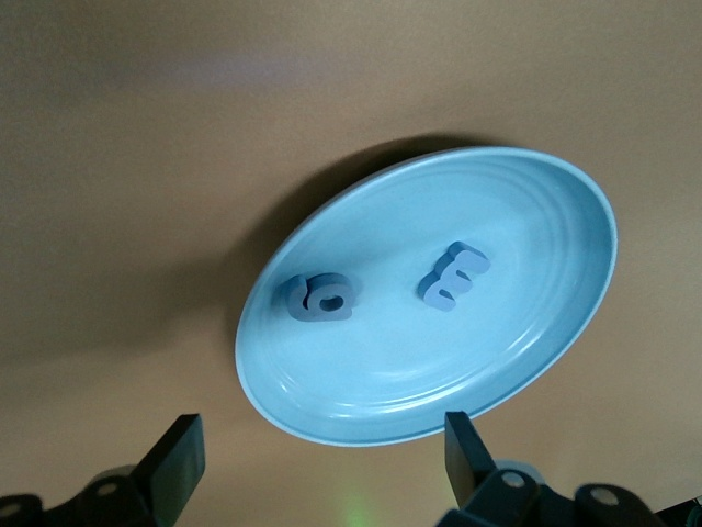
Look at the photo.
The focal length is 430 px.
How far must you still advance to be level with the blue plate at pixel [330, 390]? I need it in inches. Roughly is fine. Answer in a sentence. Measured along the approach axis, the fingertips are short of the blue plate at pixel [330, 390] by 3 inches.
